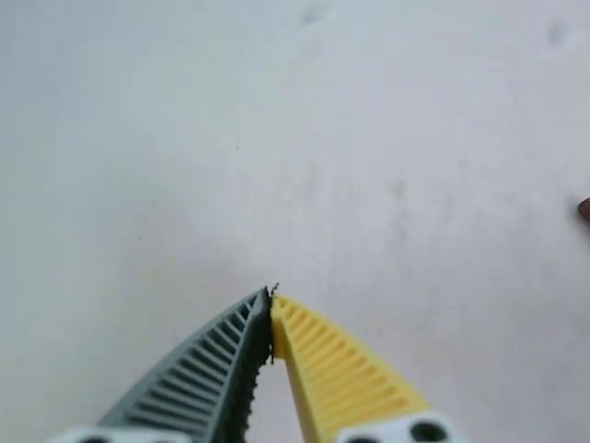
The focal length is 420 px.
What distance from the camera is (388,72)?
0.233 m

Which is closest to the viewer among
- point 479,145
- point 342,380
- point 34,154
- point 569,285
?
point 342,380

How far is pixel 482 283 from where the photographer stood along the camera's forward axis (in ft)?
0.577

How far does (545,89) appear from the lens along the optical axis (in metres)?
0.208

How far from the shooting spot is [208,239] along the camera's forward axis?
0.211 m

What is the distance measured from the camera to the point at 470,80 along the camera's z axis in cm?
22.0

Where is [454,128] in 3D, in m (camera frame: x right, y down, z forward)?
(0.080, -0.048, 0.210)

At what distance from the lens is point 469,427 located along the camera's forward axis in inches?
6.07

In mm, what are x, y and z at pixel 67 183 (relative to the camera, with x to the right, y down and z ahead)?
(-134, -24, 246)

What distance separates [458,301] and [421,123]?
0.094m

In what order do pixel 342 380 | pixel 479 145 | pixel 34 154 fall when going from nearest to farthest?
pixel 342 380 < pixel 479 145 < pixel 34 154

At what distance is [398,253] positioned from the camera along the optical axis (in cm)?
18.8

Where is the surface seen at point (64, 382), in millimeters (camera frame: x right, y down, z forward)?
(-107, 73, 192)

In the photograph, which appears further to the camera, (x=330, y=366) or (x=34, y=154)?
(x=34, y=154)

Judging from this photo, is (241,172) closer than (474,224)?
No

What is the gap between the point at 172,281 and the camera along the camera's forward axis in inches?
8.04

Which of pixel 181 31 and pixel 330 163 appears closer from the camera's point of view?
pixel 330 163

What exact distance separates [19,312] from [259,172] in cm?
14.2

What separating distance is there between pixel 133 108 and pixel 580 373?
0.876 feet

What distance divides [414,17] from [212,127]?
13.5 cm

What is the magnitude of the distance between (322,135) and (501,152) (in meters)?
0.089

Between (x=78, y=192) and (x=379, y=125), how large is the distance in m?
0.174

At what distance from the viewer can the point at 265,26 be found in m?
0.269
